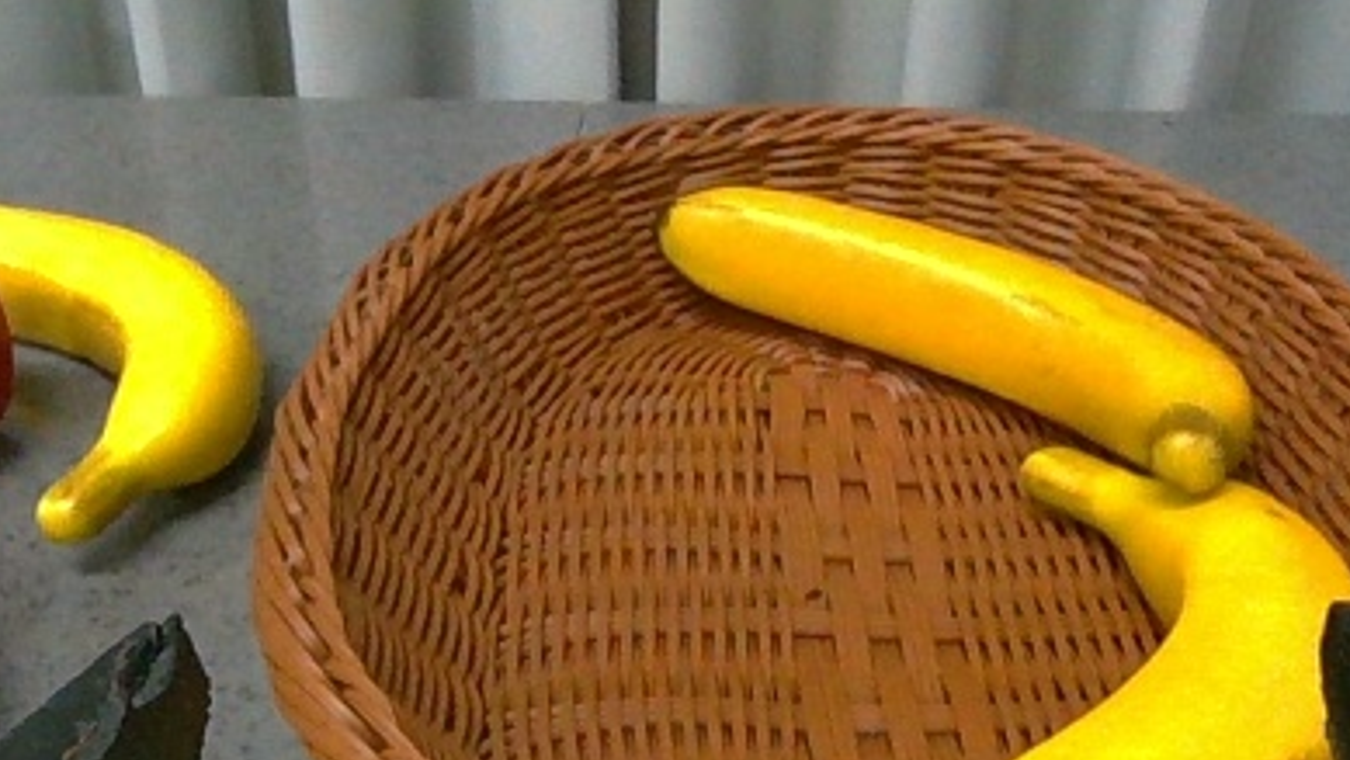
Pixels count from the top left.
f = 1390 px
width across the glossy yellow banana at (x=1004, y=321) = 3.9 centimetres
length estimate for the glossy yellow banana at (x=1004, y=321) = 17.3 centimetres
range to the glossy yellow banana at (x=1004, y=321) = 37.2 centimetres
